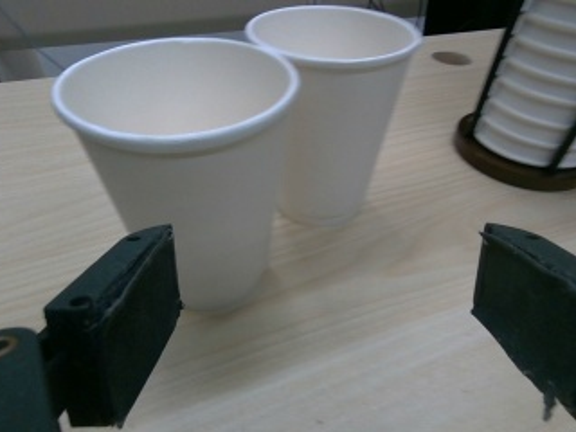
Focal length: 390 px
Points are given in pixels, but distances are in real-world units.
The distance separating pixel x=186, y=243 and pixel x=38, y=170 is roughly 8 inches.
From the look of it, pixel x=36, y=98 is 15 inches from the camera.
The real-world distance between pixel x=153, y=402 and pixel x=285, y=368 is approximately 2 inches.
The scene depth at pixel x=285, y=368 is 7 inches.
For pixel x=186, y=243 versus pixel x=38, y=170, closer to the camera is pixel x=186, y=243.
As the crow flies, pixel x=285, y=269 to pixel x=182, y=213 is 3 inches.
